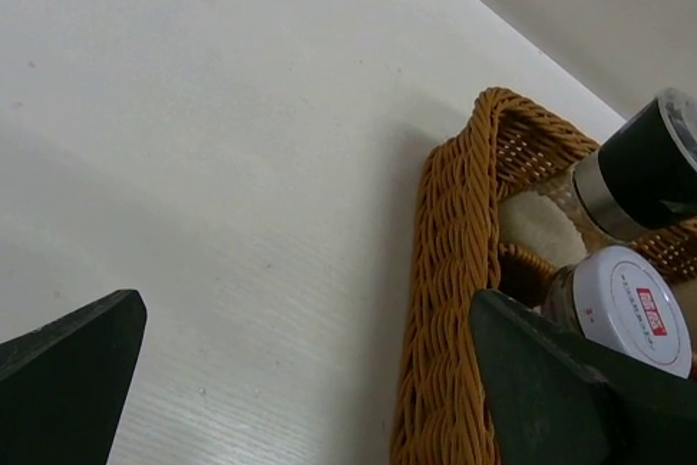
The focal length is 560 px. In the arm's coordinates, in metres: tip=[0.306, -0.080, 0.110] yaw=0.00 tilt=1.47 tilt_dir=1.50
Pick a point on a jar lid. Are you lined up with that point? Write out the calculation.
Jar lid: pixel (627, 307)
Spot straight below the gripper: (177, 396)
Gap right in the picture ~ 0.143 m
Gap up in the picture ~ 0.030 m
Picture right, in the arm's axes = (cos(yaw), sin(yaw)) = (cos(0.00), sin(0.00)) = (1.000, 0.000)
Picture up, in the arm's axes = (-sin(yaw), cos(yaw)) = (0.000, 1.000)
Move = gap right * picture right + gap up * picture up = 0.143 * (1.000, 0.000) + 0.030 * (0.000, 1.000) = (0.143, 0.030) m
Goal = tip + move = (0.306, -0.080) + (0.143, 0.030) = (0.449, -0.050) m
Length of the move = sqrt(0.143**2 + 0.030**2) = 0.146 m
Lined up (within 0.02 m)? 0.146 >= 0.02, so no
